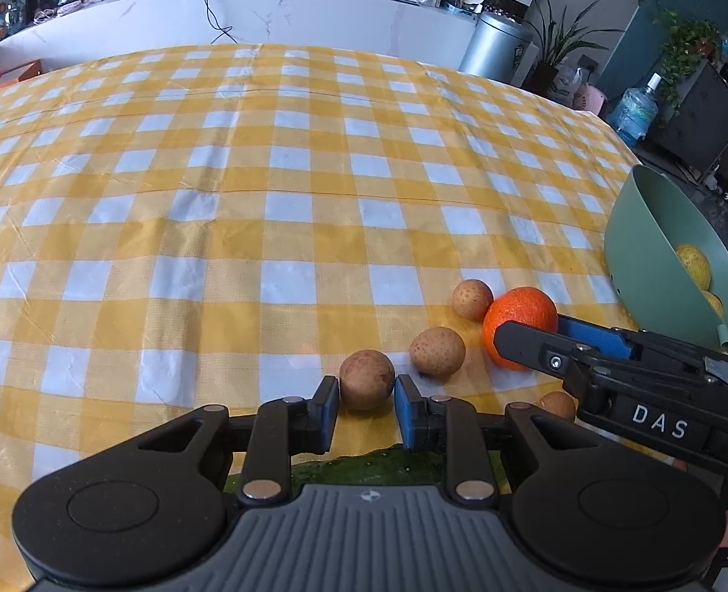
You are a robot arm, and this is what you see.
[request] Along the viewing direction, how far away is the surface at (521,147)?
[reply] 360 mm
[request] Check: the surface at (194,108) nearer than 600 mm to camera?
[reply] yes
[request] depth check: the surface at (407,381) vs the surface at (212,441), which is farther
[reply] the surface at (407,381)
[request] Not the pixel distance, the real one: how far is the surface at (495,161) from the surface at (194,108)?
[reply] 292 mm
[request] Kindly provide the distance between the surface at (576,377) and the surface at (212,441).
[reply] 130 mm
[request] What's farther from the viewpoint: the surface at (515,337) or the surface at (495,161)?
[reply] the surface at (495,161)
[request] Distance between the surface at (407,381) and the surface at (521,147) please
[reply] 340 mm
